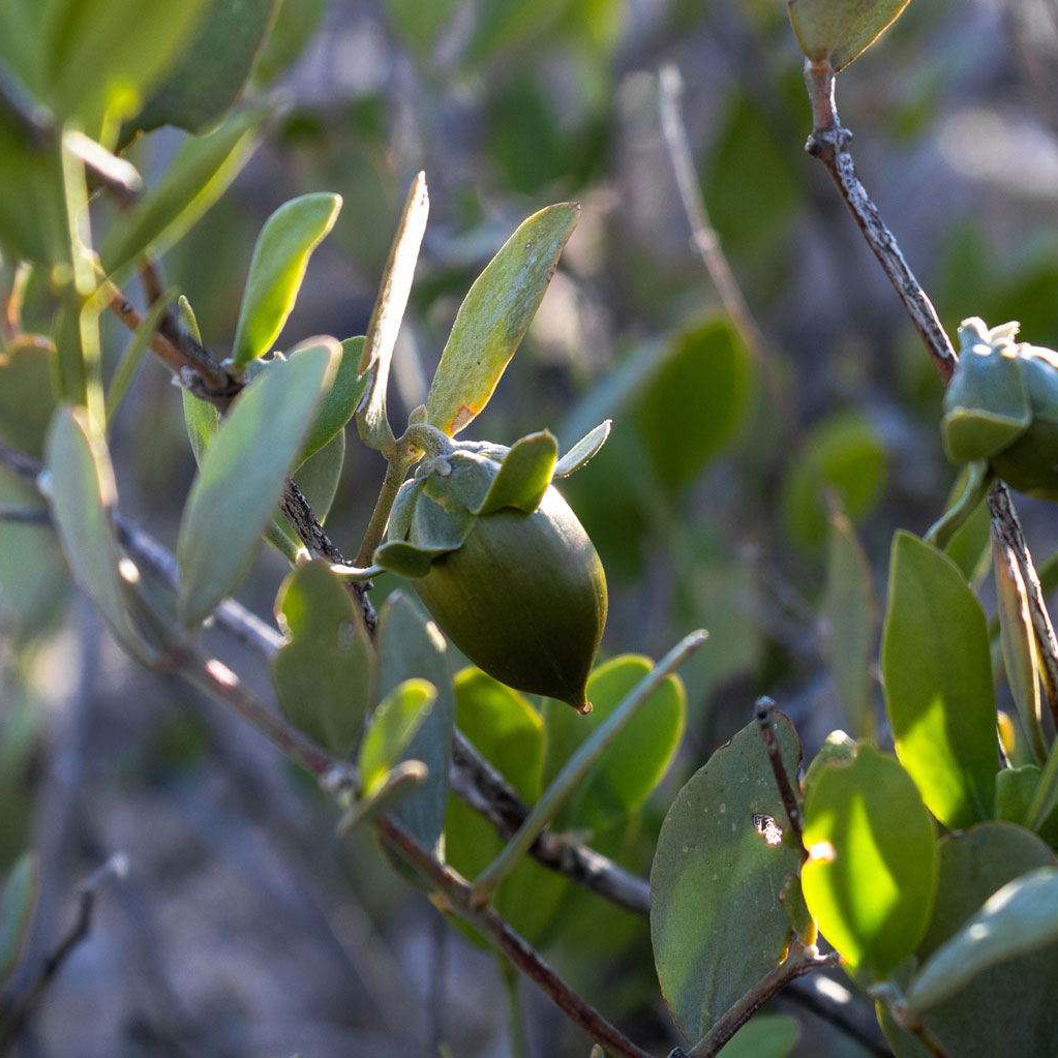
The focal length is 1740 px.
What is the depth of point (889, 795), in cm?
11.0
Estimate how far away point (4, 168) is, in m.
0.111
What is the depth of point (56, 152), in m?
0.110
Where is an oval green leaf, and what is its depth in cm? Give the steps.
Pixel: (723, 879)
Edge pixels: (690, 1040), (752, 722)
Apparent size = √((752 - 690)² + (1040 - 722)²) = 324 px
Real size ≈ 2.5 cm
Depth = focal length × real size / apparent size = 1740 × 2.5 / 324 = 13.4 cm
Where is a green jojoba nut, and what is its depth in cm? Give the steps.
Pixel: (502, 563)
Edge pixels: (423, 428), (584, 709)
Apparent size = √((584 - 423)² + (709 - 428)²) = 324 px
Real size ≈ 2.2 cm
Depth = focal length × real size / apparent size = 1740 × 2.2 / 324 = 11.8 cm
